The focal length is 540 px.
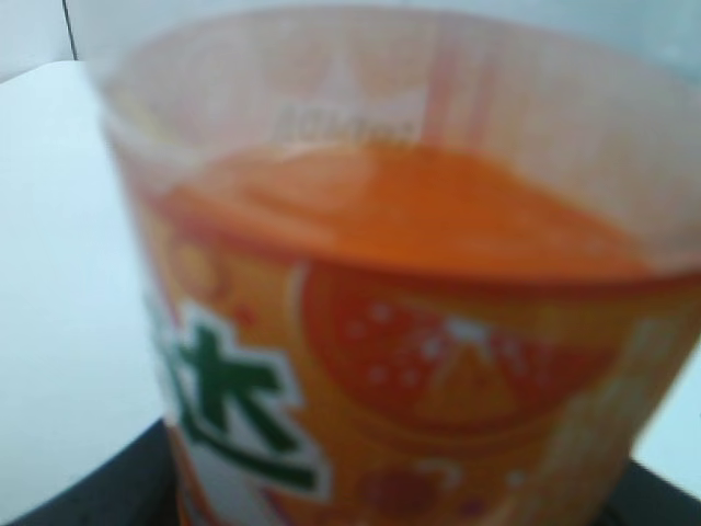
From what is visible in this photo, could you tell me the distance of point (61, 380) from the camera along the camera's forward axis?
23.9 centimetres

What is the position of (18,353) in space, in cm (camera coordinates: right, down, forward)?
(-15.4, 5.0, 25.1)

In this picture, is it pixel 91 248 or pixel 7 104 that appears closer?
pixel 91 248

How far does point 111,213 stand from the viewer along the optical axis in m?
0.360

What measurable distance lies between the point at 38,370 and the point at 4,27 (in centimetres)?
49.1

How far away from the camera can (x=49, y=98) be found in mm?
523

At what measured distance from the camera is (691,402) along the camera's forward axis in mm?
242

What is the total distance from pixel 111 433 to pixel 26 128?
13.75 inches

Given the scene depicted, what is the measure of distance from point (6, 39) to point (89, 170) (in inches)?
11.43

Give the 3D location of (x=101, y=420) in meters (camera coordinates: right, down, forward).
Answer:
(-0.102, 0.072, 0.223)

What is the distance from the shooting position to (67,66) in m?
0.597

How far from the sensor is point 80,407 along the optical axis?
22.8 centimetres

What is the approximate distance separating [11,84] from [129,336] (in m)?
0.416

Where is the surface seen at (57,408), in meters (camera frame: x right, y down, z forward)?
(-0.122, 0.068, 0.227)

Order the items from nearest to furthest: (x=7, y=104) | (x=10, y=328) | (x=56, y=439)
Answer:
(x=56, y=439), (x=10, y=328), (x=7, y=104)

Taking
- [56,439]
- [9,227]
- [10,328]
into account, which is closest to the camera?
[56,439]

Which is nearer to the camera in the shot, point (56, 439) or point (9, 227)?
point (56, 439)

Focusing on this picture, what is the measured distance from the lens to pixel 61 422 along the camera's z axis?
221 mm

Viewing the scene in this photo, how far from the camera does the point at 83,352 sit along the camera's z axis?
25.4 centimetres

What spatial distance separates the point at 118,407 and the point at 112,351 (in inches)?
1.36

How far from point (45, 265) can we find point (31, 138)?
195 millimetres

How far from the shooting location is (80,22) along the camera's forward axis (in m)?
0.650

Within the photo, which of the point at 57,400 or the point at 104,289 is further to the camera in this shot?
the point at 104,289
